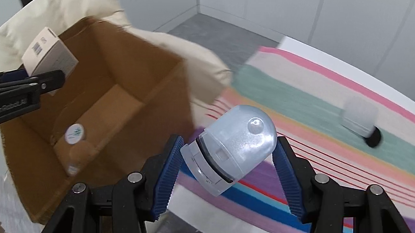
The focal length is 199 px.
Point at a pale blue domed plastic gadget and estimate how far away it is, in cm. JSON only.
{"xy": [235, 146], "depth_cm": 10.3}
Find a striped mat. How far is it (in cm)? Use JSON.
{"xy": [321, 143], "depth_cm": 35.1}
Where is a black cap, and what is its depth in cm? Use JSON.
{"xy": [374, 138], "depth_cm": 33.3}
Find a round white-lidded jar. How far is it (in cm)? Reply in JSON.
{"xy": [76, 134], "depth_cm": 36.9}
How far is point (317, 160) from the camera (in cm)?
32.9
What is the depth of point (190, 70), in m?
0.399
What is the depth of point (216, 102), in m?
0.397
